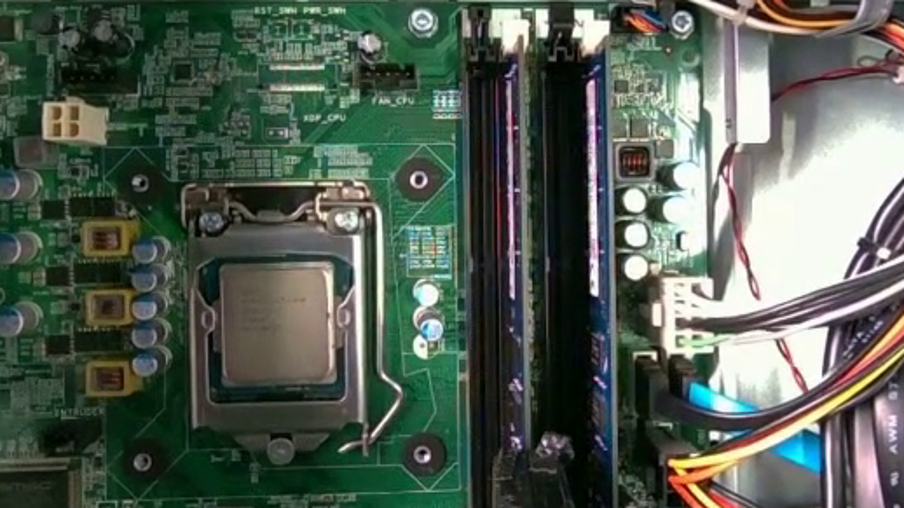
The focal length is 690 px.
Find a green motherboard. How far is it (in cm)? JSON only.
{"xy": [280, 95], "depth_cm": 18.9}
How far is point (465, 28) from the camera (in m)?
0.191
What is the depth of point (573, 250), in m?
0.185
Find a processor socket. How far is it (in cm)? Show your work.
Position in the image: (280, 322)
Edges: (277, 262), (277, 384)
Size in pixels = 384 − 262 = 122 px
True size ≈ 3.2 cm
Depth = focal length × true size ÷ size in pixels = 690 × 3.2 ÷ 122 = 18.1 cm
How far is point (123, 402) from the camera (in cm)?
18.5
